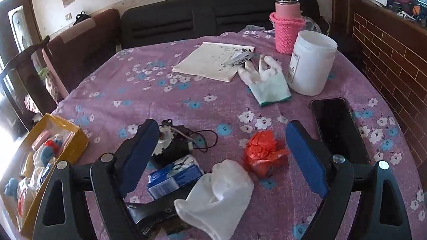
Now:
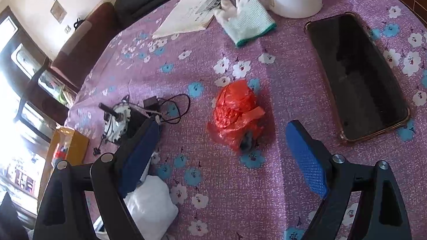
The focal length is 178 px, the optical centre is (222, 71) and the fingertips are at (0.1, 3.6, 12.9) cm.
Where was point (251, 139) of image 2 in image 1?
[272, 170]
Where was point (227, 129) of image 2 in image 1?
[261, 160]
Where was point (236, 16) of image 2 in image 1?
[262, 81]
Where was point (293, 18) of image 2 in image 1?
[302, 94]
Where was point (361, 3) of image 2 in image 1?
[351, 93]
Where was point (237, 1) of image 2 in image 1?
[260, 67]
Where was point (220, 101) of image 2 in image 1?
[253, 142]
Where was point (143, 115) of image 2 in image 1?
[179, 139]
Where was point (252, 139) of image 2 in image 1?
[272, 170]
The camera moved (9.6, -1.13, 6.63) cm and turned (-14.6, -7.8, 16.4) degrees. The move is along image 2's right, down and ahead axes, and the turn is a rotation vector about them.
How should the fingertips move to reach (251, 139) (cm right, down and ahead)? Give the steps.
Match in image 1: (272, 170)
Lens distortion: too large to triangulate
Depth ≈ 14.8 cm
Right of the camera ≈ 2.6 cm
Down from the camera ≈ 6.0 cm
Offset = (right, down, depth) − fingertips = (2.6, 6.0, 14.8) − (0.1, 3.6, 12.9) = (2.5, 2.4, 1.9) cm
Would the fingertips close on that exact spot? no
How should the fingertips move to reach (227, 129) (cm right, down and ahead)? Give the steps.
Match in image 1: (261, 160)
Lens distortion: too large to triangulate
Depth ≈ 14.6 cm
Right of the camera = (x − centre x) × depth ÷ focal length = (227 − 222) × 14.6 ÷ 178 = 0.4 cm
Down from the camera = (y − centre y) × depth ÷ focal length = (129 − 71) × 14.6 ÷ 178 = 4.8 cm
Offset = (right, down, depth) − fingertips = (0.4, 4.8, 14.6) − (0.1, 3.6, 12.9) = (0.3, 1.2, 1.7) cm
Would the fingertips close on that exact spot? maybe
